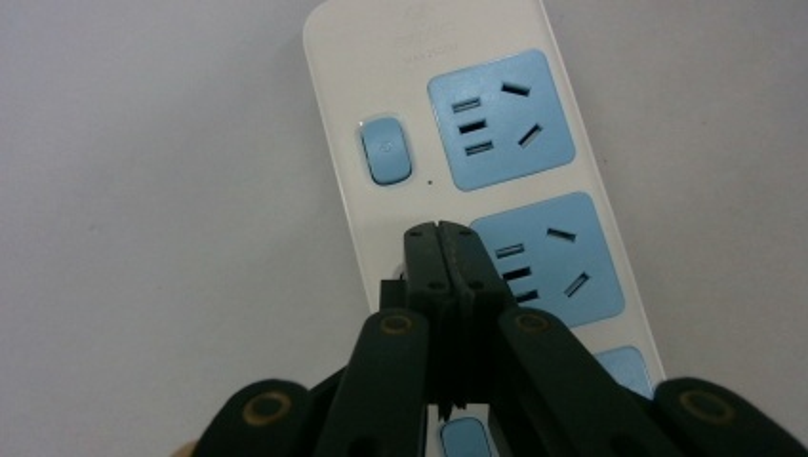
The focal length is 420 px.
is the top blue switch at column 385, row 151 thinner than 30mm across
Yep
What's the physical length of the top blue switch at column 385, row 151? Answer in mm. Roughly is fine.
19
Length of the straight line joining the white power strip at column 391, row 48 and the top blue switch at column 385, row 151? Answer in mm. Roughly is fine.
32
